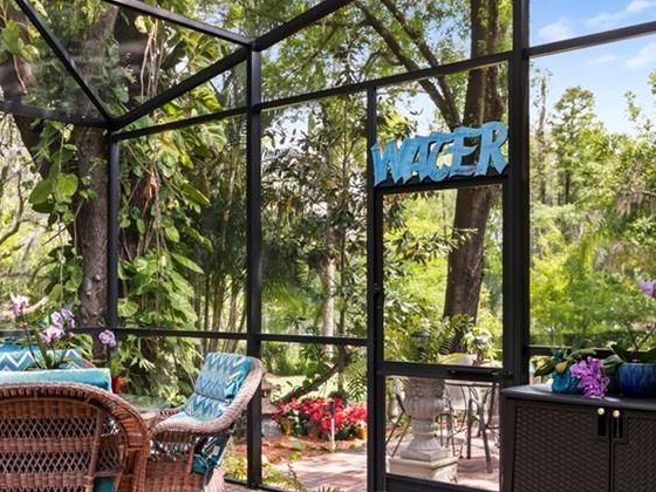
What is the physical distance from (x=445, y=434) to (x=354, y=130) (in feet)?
6.40

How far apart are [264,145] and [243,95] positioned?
49cm

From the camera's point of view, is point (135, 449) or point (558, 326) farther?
point (558, 326)

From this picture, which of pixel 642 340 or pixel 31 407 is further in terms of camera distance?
pixel 642 340

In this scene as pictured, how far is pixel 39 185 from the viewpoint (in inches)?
260

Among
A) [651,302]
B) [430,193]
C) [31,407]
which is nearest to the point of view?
[31,407]

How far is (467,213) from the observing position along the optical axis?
4.78m

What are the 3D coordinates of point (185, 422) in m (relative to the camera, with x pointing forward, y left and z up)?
(4.44, 0.77, -0.95)

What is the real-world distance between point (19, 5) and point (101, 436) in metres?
2.97

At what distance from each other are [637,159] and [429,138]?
118 cm

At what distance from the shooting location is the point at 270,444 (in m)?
5.71

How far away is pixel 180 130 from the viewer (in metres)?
6.38

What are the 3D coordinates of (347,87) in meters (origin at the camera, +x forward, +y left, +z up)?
(5.21, -0.12, 0.98)

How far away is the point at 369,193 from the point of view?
518cm

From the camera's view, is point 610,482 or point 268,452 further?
point 268,452

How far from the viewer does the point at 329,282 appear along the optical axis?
212 inches

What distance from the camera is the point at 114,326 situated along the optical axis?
6602 mm

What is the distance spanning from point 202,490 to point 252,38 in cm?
307

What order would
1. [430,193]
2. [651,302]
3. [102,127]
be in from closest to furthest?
[651,302] → [430,193] → [102,127]

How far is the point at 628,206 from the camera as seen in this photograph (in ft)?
13.8

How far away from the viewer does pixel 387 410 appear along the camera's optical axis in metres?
5.06

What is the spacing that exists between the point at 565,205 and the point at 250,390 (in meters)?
1.97

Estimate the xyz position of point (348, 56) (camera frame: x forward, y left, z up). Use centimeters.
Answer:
(584, -14, 131)
